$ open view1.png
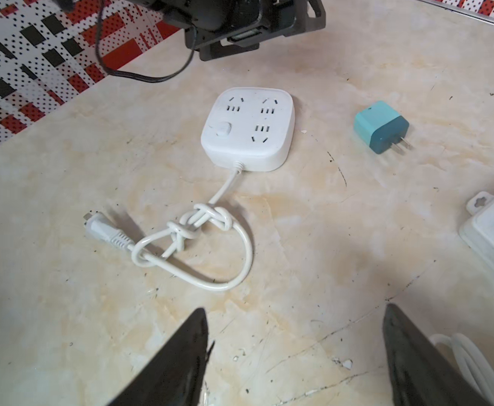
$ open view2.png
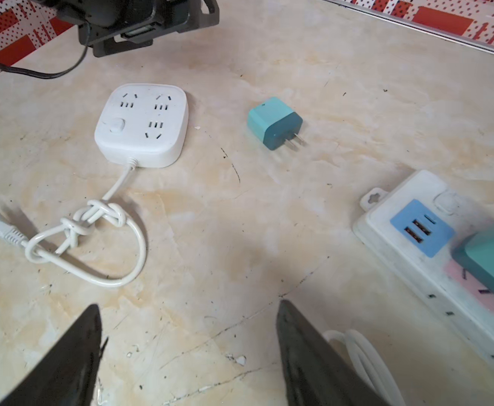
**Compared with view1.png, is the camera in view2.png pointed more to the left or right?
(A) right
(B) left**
(A) right

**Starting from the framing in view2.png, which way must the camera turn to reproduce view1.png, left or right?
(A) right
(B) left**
(B) left

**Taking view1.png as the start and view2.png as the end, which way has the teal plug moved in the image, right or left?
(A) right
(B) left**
(B) left

